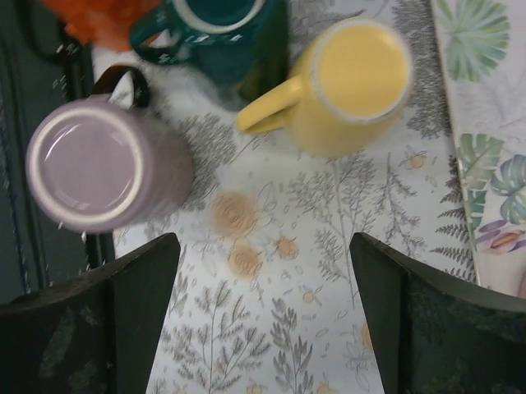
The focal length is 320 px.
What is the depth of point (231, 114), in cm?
27.5
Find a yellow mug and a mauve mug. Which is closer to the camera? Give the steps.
Yellow mug: at (346, 90), depth ≈ 16.9 cm
Mauve mug: at (107, 167), depth ≈ 19.5 cm
Comparison: 16.9 < 19.5
Answer: yellow mug
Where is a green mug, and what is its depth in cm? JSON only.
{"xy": [233, 40], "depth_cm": 16.4}
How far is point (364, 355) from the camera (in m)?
0.28
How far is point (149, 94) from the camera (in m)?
0.27
